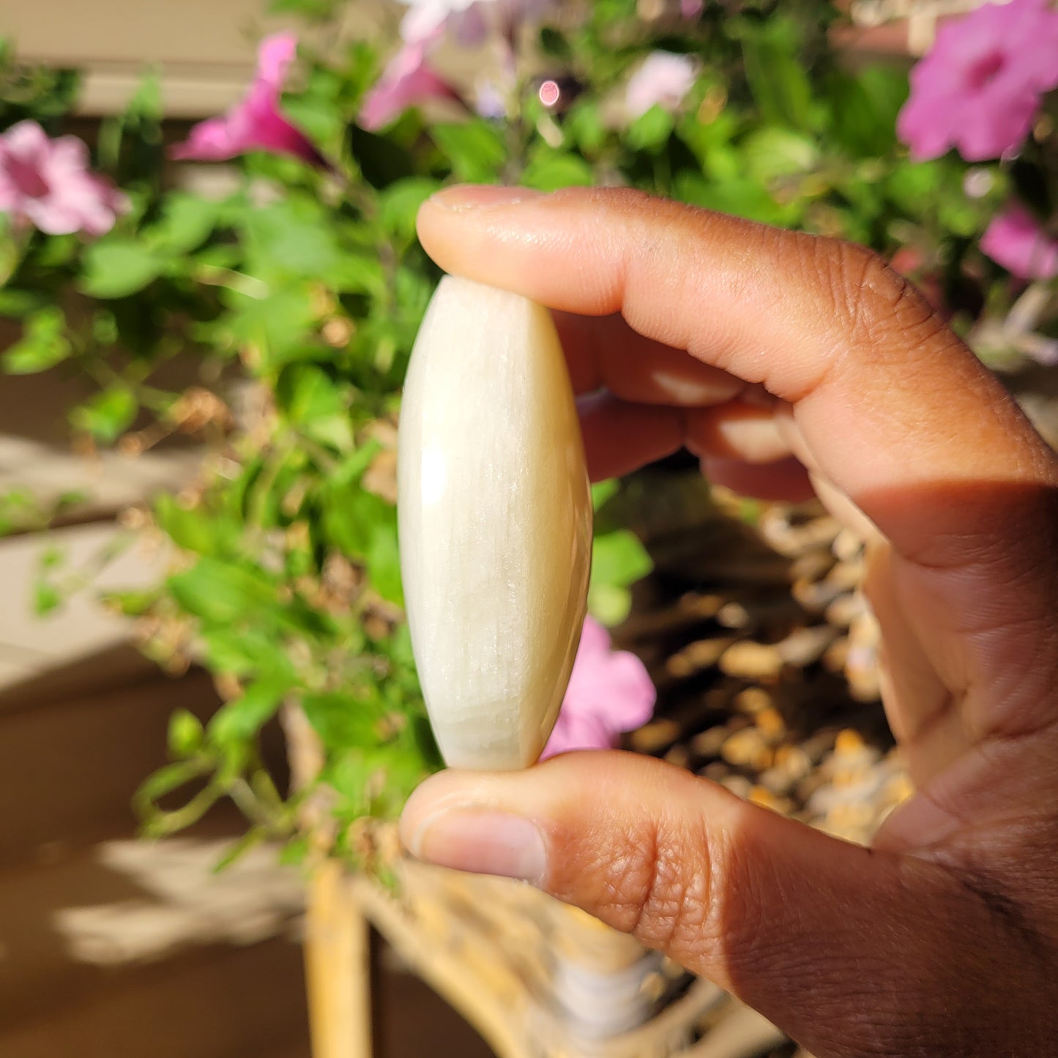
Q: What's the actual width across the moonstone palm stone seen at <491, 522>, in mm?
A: Somewhere near 25 mm.
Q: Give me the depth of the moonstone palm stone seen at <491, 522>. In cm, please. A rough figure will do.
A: 16 cm.
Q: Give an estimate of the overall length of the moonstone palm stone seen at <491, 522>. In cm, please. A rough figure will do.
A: Maybe 6 cm.
